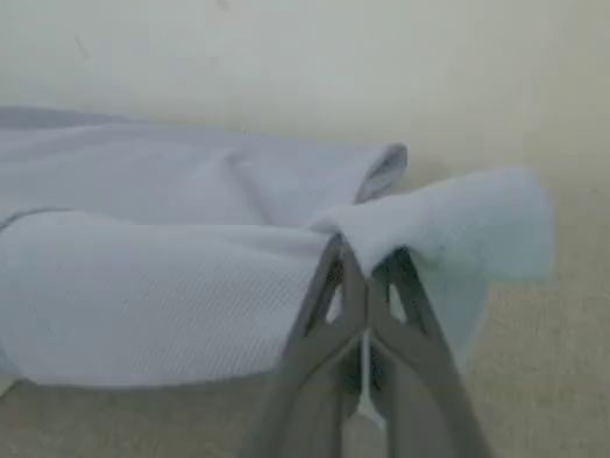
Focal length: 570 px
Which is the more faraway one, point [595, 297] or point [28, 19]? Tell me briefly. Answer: Of point [595, 297] and point [28, 19], the one with the larger depth is point [28, 19].
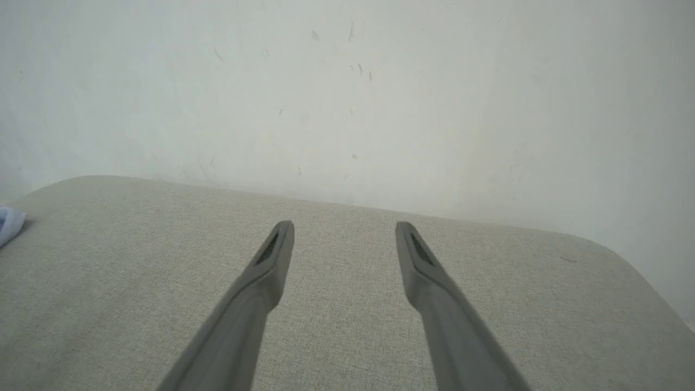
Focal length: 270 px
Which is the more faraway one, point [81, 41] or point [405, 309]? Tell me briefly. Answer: Of point [81, 41] and point [405, 309], the one with the larger depth is point [81, 41].
